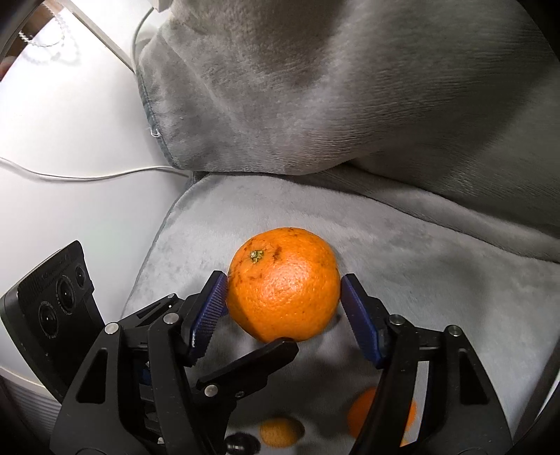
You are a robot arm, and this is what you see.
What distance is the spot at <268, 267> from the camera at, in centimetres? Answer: Its depth is about 10.6 cm.
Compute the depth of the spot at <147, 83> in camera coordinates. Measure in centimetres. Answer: About 16.6 cm from the camera.
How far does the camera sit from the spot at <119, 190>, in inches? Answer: About 9.1 in from the camera.
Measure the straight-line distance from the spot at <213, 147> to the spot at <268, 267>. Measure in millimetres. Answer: Approximately 160 mm.
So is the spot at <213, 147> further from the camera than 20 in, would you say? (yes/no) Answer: no
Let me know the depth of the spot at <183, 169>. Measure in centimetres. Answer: The spot at <183, 169> sits about 24.3 cm away.
